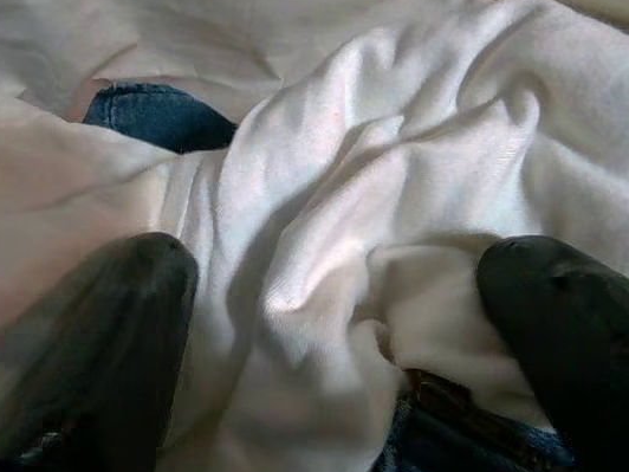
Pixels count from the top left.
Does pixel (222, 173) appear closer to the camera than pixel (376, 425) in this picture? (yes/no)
No.
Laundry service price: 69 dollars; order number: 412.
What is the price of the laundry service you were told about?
The laundry service costs 69 dollars.
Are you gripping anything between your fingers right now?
No, the fingers are apart
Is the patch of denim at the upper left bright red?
No, the patch of denim at the upper left is blue.
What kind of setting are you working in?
A pile of rumpled fabric
